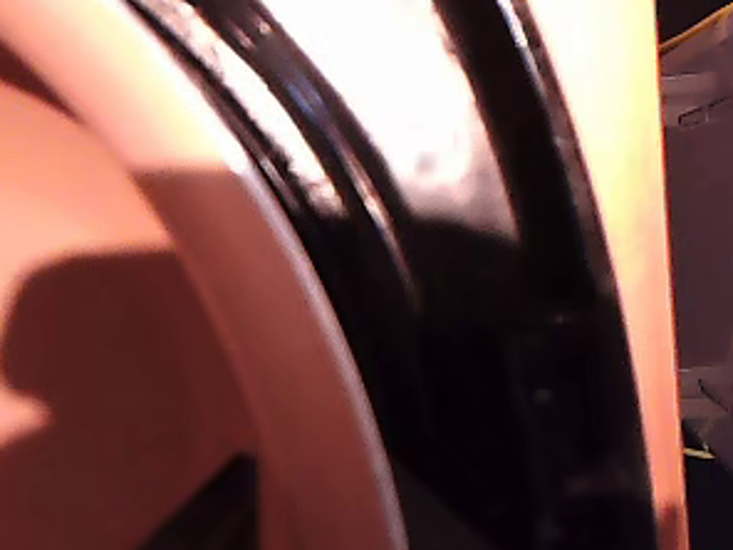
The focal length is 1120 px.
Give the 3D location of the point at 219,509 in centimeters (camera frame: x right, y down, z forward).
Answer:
(-1.5, 2.4, 11.5)

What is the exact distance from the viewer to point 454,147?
13.4 centimetres

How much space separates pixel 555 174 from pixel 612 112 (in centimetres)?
17.7

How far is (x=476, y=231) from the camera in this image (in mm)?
134

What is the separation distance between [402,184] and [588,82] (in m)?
0.18

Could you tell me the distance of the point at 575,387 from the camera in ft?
0.42

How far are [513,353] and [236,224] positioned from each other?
4.9 centimetres

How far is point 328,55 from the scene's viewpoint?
132 mm

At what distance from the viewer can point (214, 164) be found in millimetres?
90

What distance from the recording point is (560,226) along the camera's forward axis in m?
0.13

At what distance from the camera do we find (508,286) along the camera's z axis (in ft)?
0.44

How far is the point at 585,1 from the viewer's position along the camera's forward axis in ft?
0.98

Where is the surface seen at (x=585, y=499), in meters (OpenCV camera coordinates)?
(0.024, 0.025, 0.129)

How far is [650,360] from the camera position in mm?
305

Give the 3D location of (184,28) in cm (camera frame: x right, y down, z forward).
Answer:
(-2.1, -2.9, 12.8)
